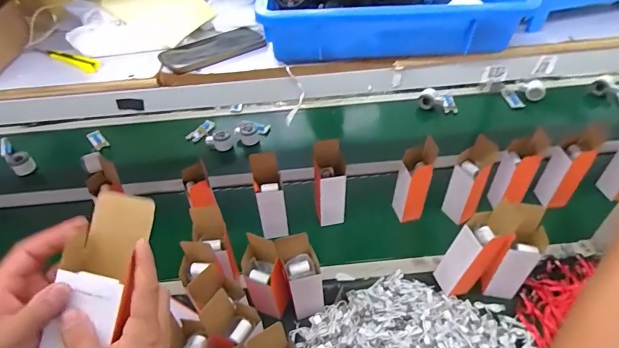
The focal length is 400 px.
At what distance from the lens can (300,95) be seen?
24.17 inches

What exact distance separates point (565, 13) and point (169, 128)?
1.199 m

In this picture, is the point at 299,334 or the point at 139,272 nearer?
the point at 139,272

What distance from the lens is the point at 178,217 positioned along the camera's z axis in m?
1.191

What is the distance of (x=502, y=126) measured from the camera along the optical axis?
1.389 m

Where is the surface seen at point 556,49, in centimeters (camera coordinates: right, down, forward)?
(36.9, -18.5, 59.0)

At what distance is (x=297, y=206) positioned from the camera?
49.36 inches

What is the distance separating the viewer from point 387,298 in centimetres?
86.7

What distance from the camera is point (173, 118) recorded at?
1.442 meters

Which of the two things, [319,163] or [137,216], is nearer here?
[137,216]

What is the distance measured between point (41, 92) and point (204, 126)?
77.8 centimetres

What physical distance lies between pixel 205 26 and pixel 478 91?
1126 millimetres

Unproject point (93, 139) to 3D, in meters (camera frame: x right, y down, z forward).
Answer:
(-0.719, -0.115, 1.317)

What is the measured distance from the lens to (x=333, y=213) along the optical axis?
1.024 m

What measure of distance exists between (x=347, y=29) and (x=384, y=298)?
58.8 cm

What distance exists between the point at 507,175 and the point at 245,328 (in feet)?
2.345

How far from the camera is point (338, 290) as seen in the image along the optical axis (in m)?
0.911

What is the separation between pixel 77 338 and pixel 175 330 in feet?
1.249

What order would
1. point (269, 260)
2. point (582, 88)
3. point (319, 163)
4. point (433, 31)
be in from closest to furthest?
1. point (433, 31)
2. point (269, 260)
3. point (319, 163)
4. point (582, 88)

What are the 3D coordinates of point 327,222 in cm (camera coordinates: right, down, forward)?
(4.7, 12.8, 104.2)

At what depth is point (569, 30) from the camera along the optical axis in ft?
2.103

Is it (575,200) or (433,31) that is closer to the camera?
(433,31)

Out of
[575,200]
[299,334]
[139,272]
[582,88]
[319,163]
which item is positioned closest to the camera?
[139,272]
